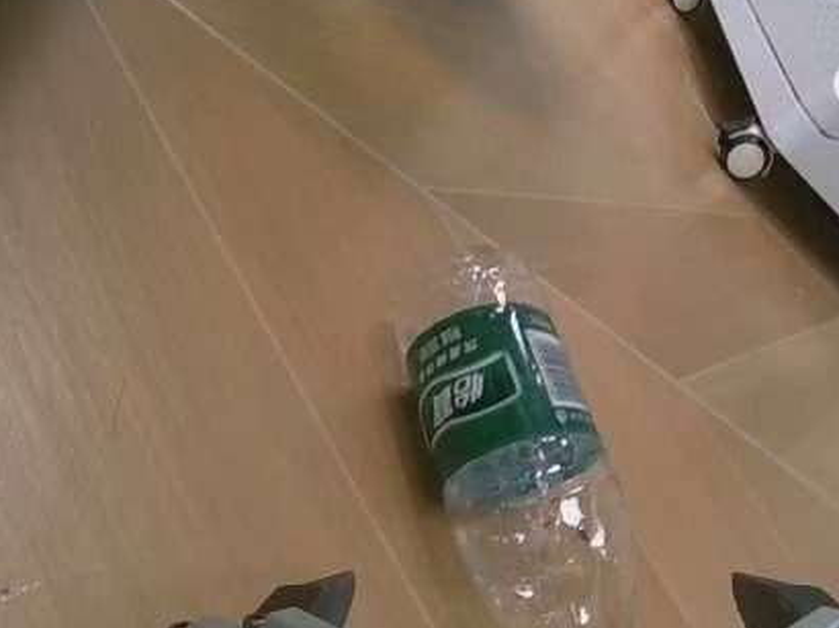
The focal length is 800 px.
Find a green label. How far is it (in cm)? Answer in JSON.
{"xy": [496, 383], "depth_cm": 27.7}
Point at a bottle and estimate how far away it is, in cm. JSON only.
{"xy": [512, 444], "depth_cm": 27.1}
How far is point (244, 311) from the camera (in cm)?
28.4
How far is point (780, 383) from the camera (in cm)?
63.4
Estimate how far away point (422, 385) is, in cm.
29.3
